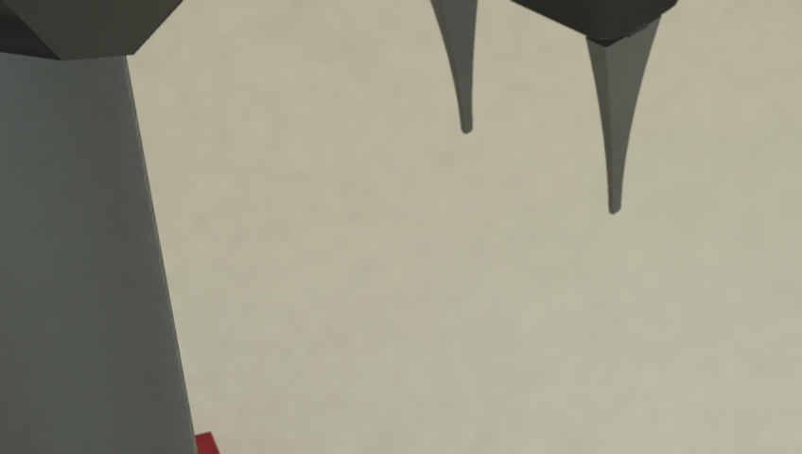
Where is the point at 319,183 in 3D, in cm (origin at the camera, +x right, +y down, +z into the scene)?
(-4.9, -2.6, 101.6)

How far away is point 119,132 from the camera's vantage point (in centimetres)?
27.0

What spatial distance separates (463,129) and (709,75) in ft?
1.143

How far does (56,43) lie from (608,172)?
0.552 meters

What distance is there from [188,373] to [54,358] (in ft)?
1.970

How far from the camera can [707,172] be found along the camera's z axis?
1017 mm

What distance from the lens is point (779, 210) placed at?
981 mm

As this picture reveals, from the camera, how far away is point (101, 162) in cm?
26.5

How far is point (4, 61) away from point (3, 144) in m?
0.013

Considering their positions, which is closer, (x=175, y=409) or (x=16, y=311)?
(x=16, y=311)

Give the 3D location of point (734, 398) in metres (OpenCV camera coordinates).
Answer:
(0.167, 0.086, 0.841)

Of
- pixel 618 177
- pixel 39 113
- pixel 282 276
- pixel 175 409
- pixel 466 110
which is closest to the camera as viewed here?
pixel 39 113

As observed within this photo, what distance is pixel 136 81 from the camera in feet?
3.699

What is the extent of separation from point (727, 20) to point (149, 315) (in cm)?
94.5

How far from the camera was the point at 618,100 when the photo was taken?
28.30 inches

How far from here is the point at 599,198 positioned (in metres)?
0.996

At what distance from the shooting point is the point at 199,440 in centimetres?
78.4

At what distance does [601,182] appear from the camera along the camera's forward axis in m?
1.011

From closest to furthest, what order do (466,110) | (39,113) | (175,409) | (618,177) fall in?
(39,113), (175,409), (618,177), (466,110)

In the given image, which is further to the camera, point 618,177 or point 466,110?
point 466,110

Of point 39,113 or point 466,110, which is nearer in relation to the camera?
point 39,113

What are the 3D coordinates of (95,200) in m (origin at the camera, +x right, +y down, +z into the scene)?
(-0.048, -0.004, 0.265)

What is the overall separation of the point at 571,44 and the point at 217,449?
48.7 centimetres
